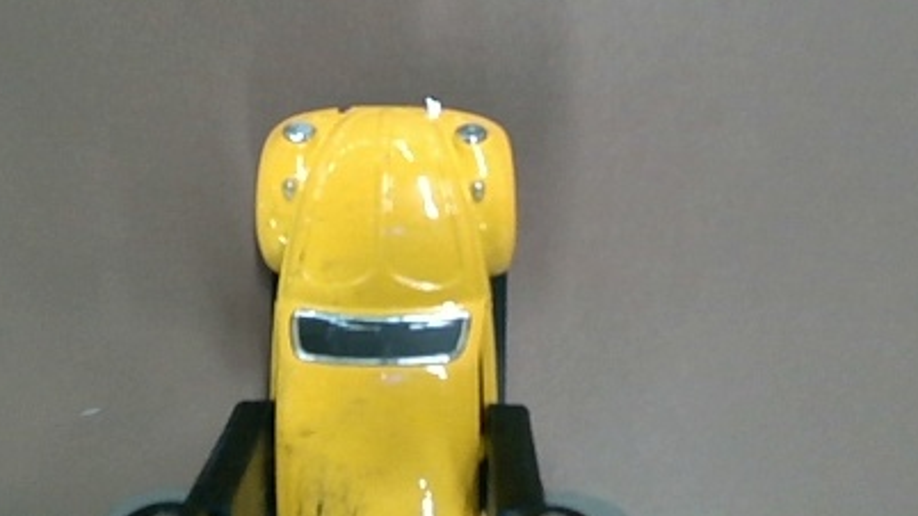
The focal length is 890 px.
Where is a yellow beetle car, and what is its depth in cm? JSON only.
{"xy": [384, 204], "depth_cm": 14.8}
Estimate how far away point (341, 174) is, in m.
0.150
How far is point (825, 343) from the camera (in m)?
0.189
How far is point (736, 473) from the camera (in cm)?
19.0
